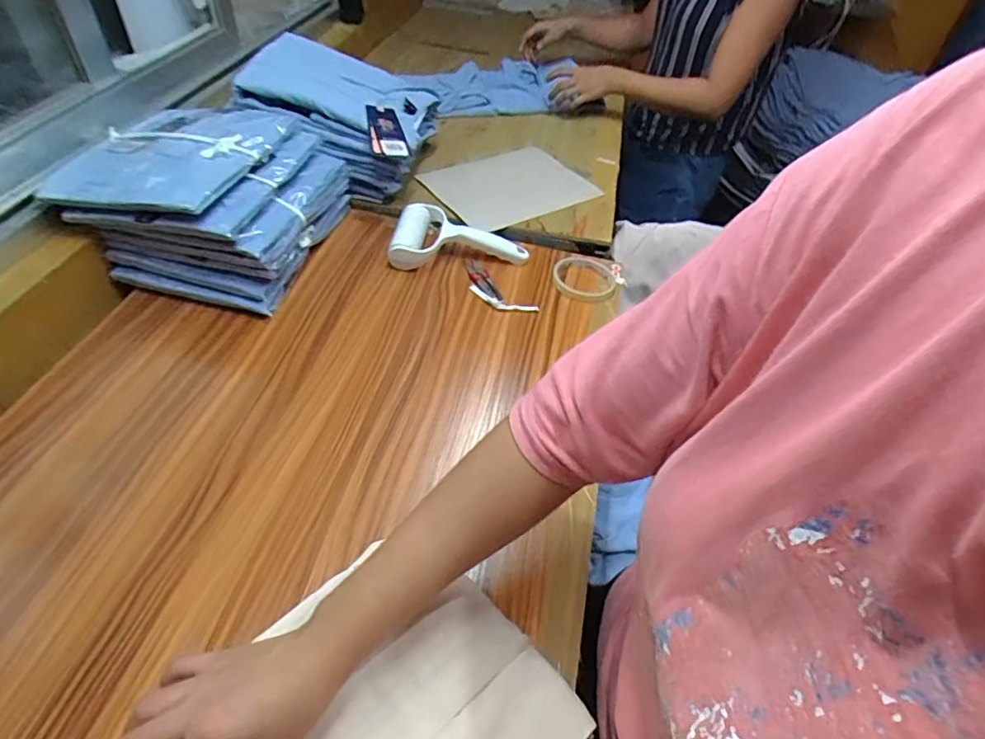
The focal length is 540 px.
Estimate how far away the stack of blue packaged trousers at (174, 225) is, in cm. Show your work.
Endpoints: (50, 175), (329, 235)
Actual size ≈ 37.8 cm
Size in pixels = √((329 - 50)² + (235 - 175)²) = 285 px
Distance = focal length · actual size / size in pixels = 540 · 37.8 / 285 = 71.6 cm
